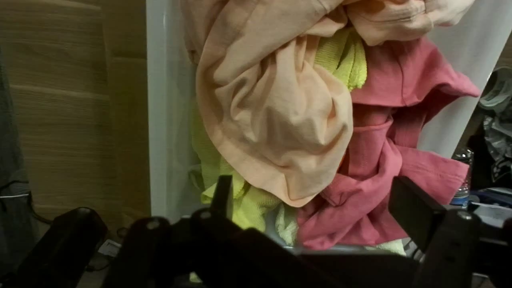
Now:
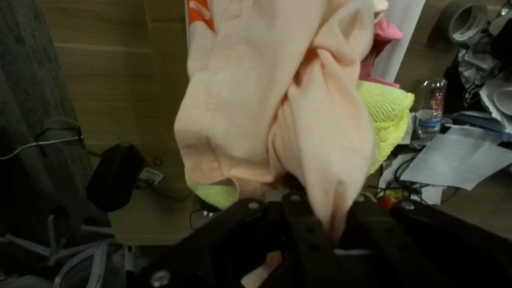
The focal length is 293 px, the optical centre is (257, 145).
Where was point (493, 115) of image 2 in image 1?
out of view
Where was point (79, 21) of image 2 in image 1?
[42, 61]
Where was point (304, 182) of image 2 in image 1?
moved
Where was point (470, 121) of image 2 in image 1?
[499, 200]
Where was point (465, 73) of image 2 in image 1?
[493, 143]
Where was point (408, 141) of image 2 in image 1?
hidden
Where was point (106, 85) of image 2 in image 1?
[67, 136]
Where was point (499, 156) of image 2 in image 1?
out of view
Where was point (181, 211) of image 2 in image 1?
out of view
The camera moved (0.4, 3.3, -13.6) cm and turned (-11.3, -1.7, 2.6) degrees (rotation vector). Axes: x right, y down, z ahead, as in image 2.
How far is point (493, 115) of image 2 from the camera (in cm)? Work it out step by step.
In image 1: out of view, so can't triangulate
Depth by eye ≈ 79.9 cm
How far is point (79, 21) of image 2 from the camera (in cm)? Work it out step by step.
In image 1: (42, 61)
Lens distortion: small
Without the rotation = (42, 61) rotated by (11.3, 1.7, -2.6) degrees = (34, 7)
Shift in x = 34 − 79 = -45 px
Pixels from centre = 34 − 257 = -223 px
Depth = (focal length × move right − pixels from centre × move ahead) ÷ shift = (293 × 0.4 − (-223) × (-13.6)) ÷ (-45) = (117.2 − 3032.8) ÷ (-45) = -2915.6 ÷ (-45) = 64.8 cm
